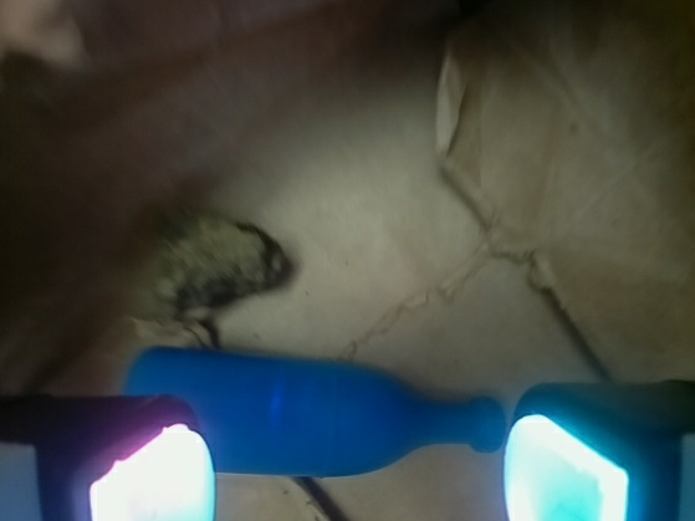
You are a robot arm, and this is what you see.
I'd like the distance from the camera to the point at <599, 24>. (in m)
0.12 m
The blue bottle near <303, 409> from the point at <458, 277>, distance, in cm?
7 cm
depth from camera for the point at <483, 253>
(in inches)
5 in
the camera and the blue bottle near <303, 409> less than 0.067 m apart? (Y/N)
N
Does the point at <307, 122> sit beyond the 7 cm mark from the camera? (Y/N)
Y
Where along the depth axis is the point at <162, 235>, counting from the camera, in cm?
13 cm
